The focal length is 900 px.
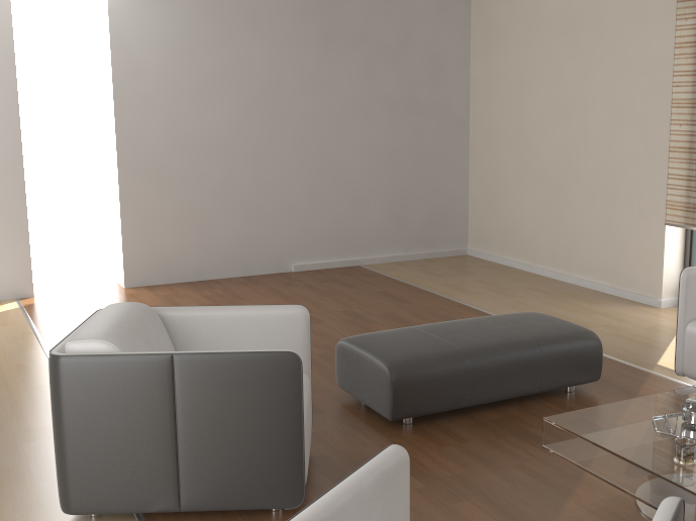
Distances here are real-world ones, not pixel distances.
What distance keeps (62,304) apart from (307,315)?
3687mm

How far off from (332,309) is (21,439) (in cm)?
288

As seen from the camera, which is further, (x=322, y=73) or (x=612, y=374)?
(x=322, y=73)

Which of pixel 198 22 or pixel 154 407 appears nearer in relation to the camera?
pixel 154 407

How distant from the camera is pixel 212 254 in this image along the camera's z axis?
25.9 feet

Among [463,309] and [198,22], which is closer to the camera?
[463,309]

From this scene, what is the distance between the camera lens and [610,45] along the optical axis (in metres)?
6.89

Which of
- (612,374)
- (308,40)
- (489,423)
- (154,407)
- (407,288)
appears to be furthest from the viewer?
(308,40)

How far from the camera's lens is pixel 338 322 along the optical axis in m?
6.34

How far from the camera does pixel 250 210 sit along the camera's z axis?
7981mm

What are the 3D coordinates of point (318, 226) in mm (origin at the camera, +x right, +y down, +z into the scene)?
(-266, -311, 8287)

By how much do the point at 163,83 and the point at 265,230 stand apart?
1.53m

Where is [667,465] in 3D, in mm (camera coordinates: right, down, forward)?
(1108, 714, 3041)

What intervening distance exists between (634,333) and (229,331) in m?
3.13

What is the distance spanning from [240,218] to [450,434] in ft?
13.8

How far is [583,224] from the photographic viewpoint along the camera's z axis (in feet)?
24.2

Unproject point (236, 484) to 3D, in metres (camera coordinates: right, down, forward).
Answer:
(-0.41, 0.83, 3.34)

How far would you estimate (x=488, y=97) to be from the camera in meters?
8.47

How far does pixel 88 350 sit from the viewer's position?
3.31 m

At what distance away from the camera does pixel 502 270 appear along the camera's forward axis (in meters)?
8.18

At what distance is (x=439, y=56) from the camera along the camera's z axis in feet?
28.0

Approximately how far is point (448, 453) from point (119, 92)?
4647mm

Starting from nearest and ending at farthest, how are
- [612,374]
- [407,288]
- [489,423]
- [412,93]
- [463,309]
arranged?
[489,423], [612,374], [463,309], [407,288], [412,93]
